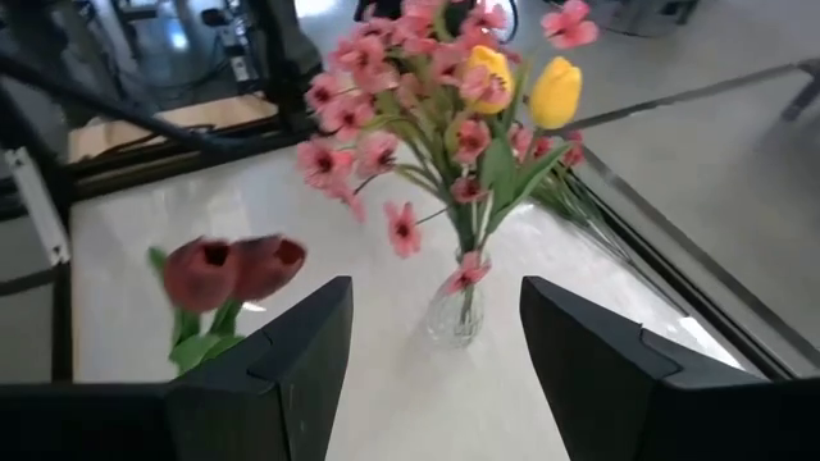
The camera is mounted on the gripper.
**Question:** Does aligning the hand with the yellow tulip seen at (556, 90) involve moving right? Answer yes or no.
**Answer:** yes

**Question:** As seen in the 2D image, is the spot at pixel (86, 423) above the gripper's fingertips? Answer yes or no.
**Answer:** no

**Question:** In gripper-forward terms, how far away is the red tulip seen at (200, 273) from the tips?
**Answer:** 6.6 centimeters

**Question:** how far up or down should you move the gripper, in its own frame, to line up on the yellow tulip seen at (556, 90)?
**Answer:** up 4.4 centimeters

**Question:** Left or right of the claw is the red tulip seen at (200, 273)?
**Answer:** left

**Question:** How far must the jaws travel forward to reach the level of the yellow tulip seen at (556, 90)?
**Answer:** 20.9 centimeters

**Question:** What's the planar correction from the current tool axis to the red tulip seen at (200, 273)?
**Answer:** left 10.1 centimeters, down 2.6 centimeters

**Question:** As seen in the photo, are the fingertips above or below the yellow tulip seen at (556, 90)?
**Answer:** below

